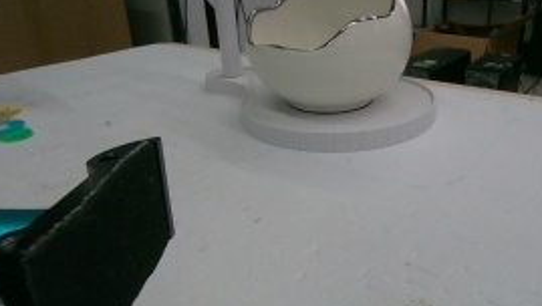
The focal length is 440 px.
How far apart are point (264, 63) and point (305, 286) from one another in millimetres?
189

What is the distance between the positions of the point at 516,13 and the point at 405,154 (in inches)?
113.66

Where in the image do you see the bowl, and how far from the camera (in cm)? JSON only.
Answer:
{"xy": [331, 47], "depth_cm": 29.0}

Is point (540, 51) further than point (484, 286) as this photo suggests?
Yes

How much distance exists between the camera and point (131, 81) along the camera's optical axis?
0.54 m

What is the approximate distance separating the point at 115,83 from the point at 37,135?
161mm

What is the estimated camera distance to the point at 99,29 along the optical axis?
1823 millimetres

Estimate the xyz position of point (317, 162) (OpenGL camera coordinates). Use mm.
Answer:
(32, -6, -294)

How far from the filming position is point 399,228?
0.21 m

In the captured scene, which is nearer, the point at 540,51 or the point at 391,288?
the point at 391,288

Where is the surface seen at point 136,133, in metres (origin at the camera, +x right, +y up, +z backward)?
(-0.108, 0.016, -0.374)

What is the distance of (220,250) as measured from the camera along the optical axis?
215mm

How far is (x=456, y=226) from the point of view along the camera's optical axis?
0.691ft

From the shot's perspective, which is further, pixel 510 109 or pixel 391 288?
pixel 510 109

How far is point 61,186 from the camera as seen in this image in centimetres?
29.8

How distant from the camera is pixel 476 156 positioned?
10.98 inches

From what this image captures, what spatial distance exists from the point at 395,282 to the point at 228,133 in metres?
0.21

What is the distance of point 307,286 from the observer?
0.18 m
